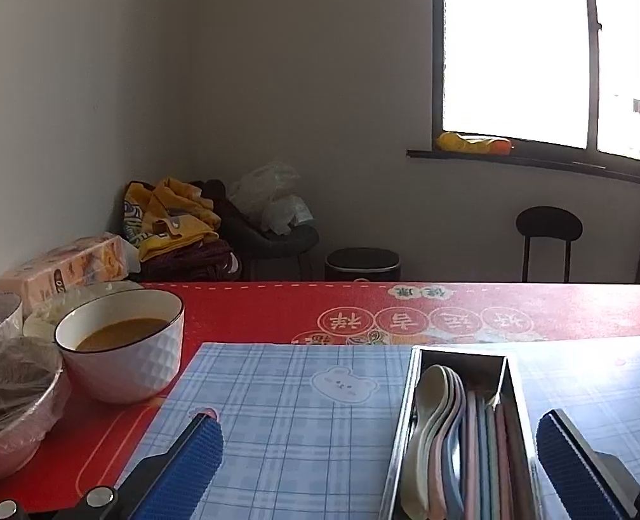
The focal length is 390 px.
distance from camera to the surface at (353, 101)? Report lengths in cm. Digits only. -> 121.8
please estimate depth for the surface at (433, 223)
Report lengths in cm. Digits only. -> 128.7
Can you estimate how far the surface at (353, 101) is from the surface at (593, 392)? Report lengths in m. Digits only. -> 1.136
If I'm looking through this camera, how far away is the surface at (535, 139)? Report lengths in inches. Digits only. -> 51.3
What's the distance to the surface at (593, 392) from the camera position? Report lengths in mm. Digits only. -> 306
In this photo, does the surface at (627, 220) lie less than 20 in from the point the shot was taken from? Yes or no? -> No
